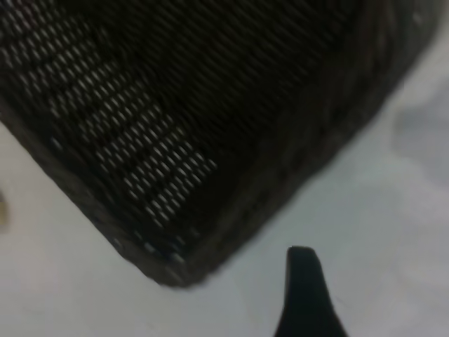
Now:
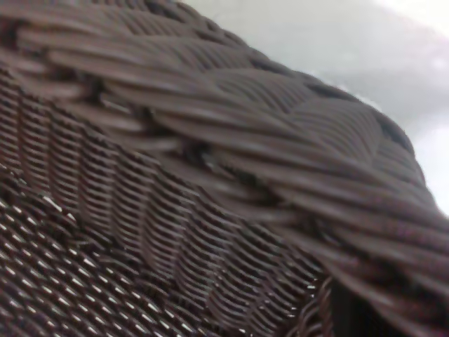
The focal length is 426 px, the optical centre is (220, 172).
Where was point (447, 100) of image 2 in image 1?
out of view
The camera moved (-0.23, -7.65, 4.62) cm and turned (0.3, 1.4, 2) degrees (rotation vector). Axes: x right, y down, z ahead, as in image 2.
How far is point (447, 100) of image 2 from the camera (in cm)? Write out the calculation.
In image 1: out of view, so can't triangulate
Depth by eye ≈ 16.1 cm
